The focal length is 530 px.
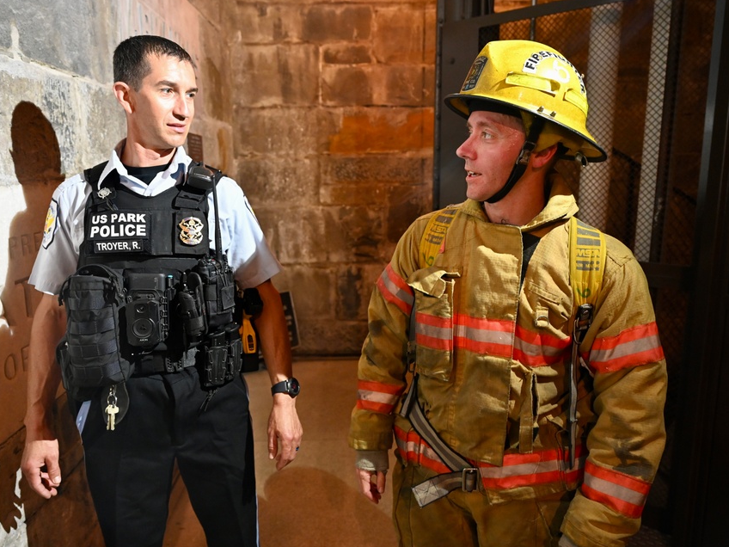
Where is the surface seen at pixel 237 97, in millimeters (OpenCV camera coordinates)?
(-1068, -1481, 4491)

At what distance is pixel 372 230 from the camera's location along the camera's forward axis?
4.71 metres

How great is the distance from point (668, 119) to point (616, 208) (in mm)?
466

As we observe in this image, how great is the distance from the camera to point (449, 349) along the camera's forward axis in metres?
1.46

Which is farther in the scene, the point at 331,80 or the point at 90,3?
the point at 331,80

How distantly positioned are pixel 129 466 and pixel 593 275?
1.45 m

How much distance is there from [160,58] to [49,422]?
45.1 inches

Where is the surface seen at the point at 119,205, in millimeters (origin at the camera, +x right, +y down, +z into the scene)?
(-717, -200, 1551)

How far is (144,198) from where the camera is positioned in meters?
1.57

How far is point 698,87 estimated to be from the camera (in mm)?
2597

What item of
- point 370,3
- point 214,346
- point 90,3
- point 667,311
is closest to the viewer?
point 214,346

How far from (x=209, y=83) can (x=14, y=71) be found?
7.56 ft

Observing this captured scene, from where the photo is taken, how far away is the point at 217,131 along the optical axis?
13.3 ft

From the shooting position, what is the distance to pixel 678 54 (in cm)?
232

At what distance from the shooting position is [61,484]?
1.97 m

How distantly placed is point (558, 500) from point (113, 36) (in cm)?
245

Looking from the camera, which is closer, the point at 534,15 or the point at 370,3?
the point at 534,15

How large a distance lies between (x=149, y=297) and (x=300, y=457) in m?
2.04

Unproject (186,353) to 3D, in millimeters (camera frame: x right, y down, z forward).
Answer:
(-535, 242, 1602)

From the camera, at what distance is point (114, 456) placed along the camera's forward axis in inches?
63.7

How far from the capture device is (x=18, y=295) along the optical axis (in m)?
1.70

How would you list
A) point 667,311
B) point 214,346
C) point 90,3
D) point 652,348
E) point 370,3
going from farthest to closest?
point 370,3
point 667,311
point 90,3
point 214,346
point 652,348

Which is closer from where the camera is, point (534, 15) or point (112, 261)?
point (112, 261)
